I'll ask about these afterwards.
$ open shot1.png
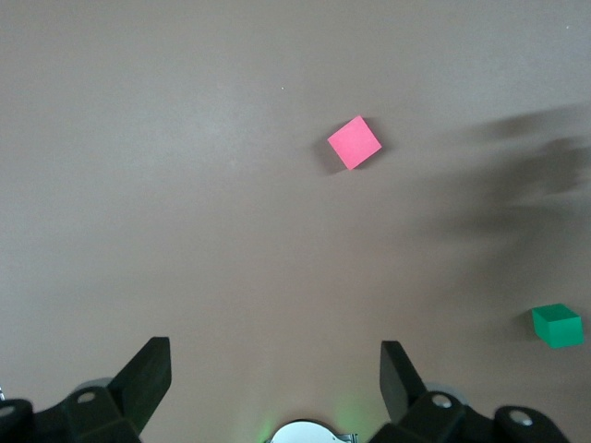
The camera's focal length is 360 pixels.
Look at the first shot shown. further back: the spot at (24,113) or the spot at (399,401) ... spot at (24,113)
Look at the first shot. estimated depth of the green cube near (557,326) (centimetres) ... 58.0
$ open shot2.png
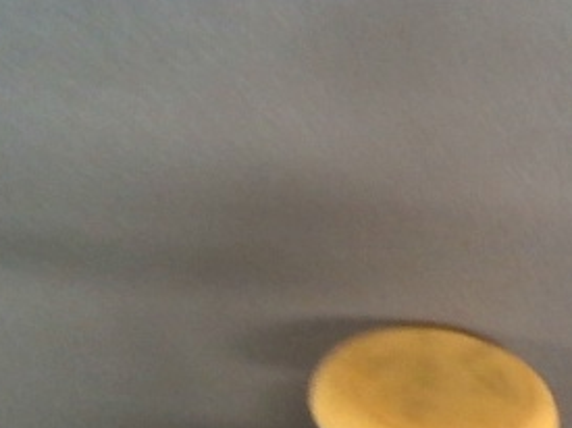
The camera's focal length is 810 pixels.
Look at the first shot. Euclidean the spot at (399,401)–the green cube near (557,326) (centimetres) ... 60.8
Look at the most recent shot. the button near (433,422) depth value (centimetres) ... 11.4
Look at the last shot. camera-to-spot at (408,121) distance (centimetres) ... 12.7
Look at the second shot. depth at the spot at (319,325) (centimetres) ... 14.1
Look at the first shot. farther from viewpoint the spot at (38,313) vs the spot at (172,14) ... spot at (38,313)
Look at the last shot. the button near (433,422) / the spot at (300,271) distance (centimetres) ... 3.7
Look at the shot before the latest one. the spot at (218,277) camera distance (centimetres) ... 66.9
